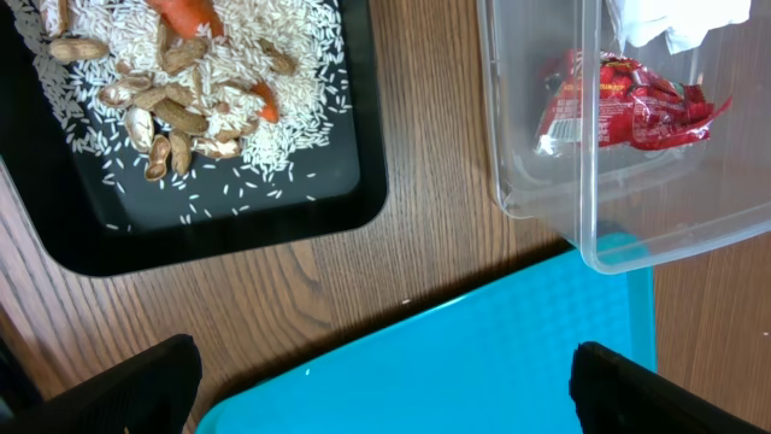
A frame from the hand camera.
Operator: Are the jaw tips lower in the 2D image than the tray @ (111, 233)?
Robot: Yes.
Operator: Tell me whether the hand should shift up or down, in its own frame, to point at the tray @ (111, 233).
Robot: The gripper should go down.
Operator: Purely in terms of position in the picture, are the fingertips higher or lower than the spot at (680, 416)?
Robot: The fingertips are higher in the picture.
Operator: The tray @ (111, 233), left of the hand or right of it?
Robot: Left, as far as I can tell.
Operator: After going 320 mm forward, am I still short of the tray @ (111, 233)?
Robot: no
